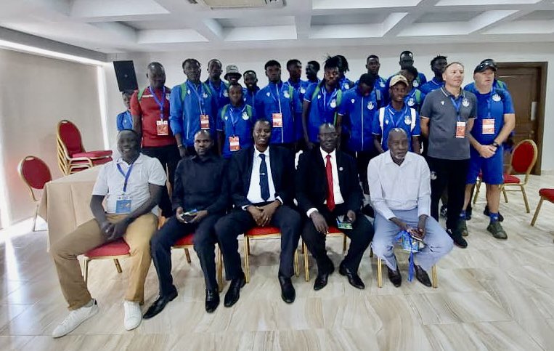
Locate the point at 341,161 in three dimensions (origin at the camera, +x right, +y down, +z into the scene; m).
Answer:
(0.51, -0.11, 2.96)

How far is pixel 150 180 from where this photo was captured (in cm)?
279

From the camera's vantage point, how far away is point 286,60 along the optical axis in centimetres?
698

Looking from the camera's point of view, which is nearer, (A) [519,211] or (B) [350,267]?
(B) [350,267]

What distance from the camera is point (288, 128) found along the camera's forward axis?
378 cm

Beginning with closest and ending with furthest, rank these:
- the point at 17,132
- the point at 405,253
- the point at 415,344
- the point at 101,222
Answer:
the point at 415,344 < the point at 101,222 < the point at 405,253 < the point at 17,132

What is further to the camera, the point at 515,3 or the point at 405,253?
the point at 515,3

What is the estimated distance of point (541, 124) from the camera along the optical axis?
7.00 m

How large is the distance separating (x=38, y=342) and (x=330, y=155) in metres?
2.31

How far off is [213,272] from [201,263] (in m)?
0.10

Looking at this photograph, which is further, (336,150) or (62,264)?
(336,150)

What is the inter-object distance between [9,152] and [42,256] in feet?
6.39

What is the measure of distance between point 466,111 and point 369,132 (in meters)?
0.85

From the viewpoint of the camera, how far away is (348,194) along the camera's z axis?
299 centimetres

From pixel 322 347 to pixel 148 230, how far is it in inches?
55.0

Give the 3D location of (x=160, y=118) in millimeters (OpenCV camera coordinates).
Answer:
(-1099, -532, 3551)

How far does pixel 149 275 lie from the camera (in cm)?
317

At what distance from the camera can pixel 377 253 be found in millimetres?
2770

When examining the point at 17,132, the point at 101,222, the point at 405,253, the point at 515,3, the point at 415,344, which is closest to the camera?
the point at 415,344

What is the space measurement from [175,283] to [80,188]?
1.10 meters

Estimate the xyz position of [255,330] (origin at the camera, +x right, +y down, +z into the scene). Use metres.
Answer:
(-0.13, 0.97, 2.36)

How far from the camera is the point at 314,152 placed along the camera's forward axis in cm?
300

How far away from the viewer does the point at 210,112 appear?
372 cm
